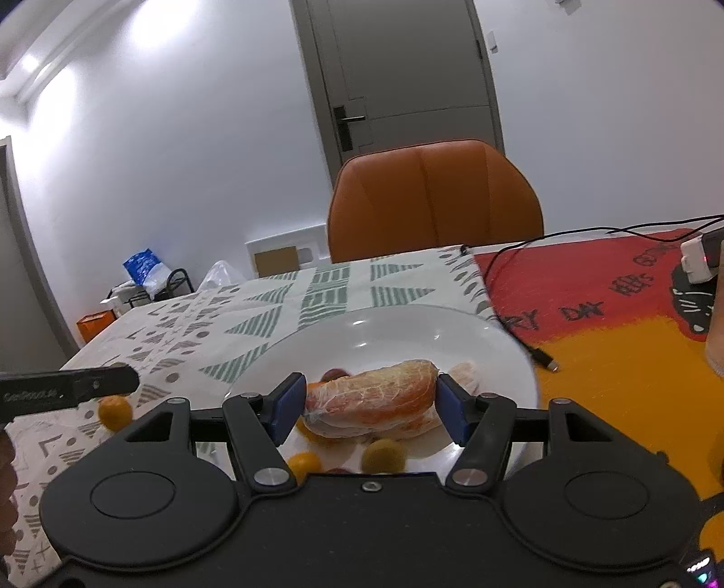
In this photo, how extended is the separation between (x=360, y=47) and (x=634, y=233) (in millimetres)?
1482

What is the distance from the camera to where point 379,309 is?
0.289m

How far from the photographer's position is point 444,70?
1.326m

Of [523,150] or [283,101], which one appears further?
[283,101]

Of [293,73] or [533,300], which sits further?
[293,73]

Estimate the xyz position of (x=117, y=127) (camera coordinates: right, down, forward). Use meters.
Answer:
(-1.550, -1.043, 1.419)

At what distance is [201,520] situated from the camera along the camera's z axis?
1.59 inches

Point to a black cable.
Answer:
(538, 356)

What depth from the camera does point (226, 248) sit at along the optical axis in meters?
1.757

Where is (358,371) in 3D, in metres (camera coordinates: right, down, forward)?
(-0.010, 0.058, 0.265)

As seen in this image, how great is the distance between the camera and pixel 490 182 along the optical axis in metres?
0.694

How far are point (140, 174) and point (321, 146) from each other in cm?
113.1

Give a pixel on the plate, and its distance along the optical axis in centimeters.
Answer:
(407, 330), 27.3 centimeters

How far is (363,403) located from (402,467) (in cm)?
7.7

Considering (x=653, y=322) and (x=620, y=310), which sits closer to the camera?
(x=653, y=322)

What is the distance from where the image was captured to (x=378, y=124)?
4.797 ft

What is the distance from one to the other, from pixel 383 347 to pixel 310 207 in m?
1.501

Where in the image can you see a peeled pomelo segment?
(373, 399)

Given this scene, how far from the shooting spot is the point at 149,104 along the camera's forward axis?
4.519 ft

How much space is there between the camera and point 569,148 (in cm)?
89.7
